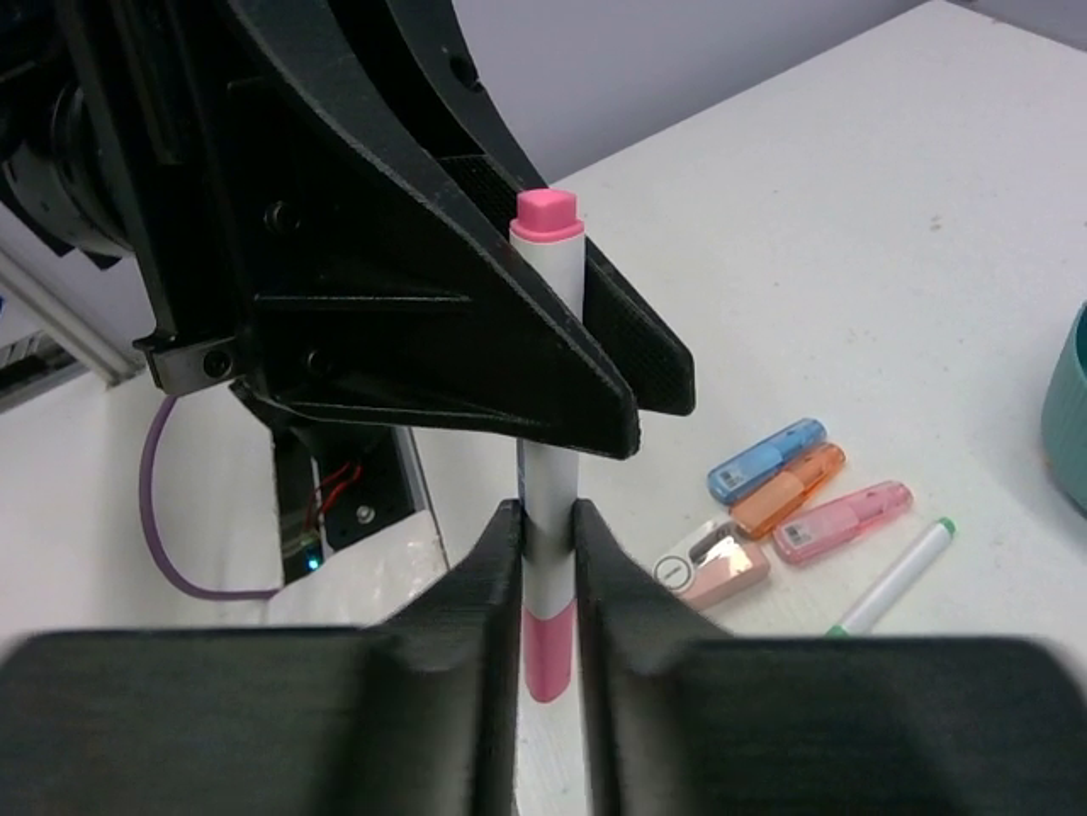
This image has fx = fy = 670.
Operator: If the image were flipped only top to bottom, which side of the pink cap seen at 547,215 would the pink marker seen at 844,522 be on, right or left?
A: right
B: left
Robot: A
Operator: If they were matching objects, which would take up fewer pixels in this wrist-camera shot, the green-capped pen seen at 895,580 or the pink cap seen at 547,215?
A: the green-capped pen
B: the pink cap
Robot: A
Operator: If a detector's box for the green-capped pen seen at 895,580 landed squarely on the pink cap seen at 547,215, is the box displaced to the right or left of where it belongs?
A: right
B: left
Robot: B
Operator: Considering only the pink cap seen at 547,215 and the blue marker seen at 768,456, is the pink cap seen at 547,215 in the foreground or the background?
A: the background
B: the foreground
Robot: B
